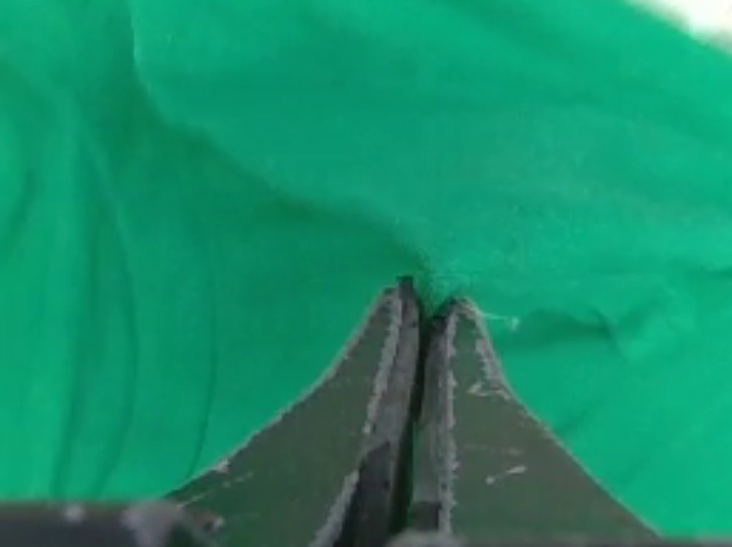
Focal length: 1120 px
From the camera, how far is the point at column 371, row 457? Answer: 92 millimetres, roughly.
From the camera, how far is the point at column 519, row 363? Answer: 306 millimetres, roughly.
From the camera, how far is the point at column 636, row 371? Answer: 315 millimetres, roughly.
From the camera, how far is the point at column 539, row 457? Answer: 91 millimetres, roughly.
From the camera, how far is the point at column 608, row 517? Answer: 80 millimetres, roughly.
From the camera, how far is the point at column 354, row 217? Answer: 280 millimetres, roughly.
